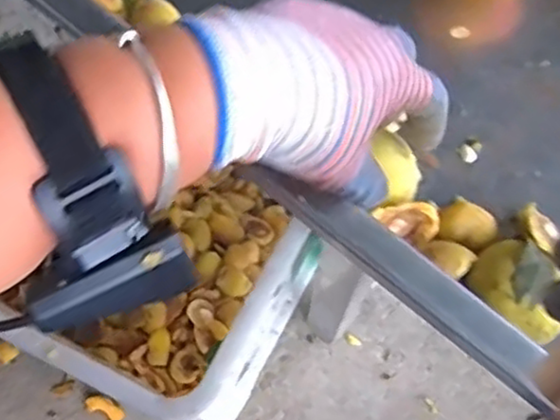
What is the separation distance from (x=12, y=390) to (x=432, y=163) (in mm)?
581

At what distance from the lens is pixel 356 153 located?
1.077 feet

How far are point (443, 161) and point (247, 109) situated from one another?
200mm

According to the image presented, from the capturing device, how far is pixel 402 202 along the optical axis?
40.1cm

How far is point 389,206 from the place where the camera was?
398 millimetres

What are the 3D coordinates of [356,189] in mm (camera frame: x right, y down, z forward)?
(38, -9, 351)

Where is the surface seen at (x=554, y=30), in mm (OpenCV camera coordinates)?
(177, -114, 470)

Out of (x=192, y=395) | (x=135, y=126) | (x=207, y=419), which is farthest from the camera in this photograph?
(x=207, y=419)

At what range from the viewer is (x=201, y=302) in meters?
0.69

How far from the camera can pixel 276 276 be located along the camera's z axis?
542 mm

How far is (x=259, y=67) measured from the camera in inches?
10.80

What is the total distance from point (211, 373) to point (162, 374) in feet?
0.57

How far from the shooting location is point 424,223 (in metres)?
0.41

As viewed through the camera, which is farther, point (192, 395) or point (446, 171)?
point (192, 395)

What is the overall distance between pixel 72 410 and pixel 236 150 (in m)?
0.59

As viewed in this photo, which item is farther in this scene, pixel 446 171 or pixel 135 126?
pixel 446 171

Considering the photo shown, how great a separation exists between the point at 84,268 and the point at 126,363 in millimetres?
406

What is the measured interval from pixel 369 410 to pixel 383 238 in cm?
46.7

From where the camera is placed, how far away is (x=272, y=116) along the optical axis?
0.28 m

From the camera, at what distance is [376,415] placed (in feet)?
2.54

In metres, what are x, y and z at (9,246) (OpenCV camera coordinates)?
(-0.097, 0.013, 0.251)

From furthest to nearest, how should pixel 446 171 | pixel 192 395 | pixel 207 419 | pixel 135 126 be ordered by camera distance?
pixel 207 419
pixel 192 395
pixel 446 171
pixel 135 126
